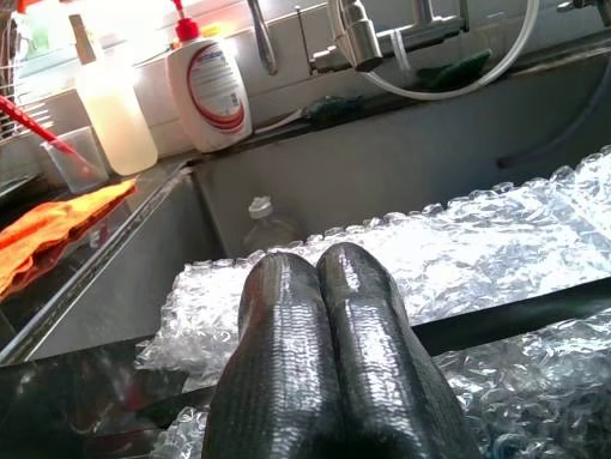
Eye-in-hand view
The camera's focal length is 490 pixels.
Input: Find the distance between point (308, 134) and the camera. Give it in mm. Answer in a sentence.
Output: Relative to the camera, point (308, 134) sits at a depth of 595 mm.
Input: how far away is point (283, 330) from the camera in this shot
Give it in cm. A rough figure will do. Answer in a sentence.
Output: Looking through the camera, point (283, 330) is about 7 cm away.
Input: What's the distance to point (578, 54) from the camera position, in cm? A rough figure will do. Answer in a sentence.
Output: From where the picture was taken, point (578, 54) is about 56 cm away.
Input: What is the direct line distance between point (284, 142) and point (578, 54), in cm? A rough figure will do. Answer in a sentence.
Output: As the crow flies, point (284, 142) to point (578, 54) is 35 cm.
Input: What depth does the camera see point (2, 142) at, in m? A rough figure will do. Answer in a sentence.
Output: Point (2, 142) is at a depth of 0.55 m.
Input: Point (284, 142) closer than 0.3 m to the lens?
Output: no
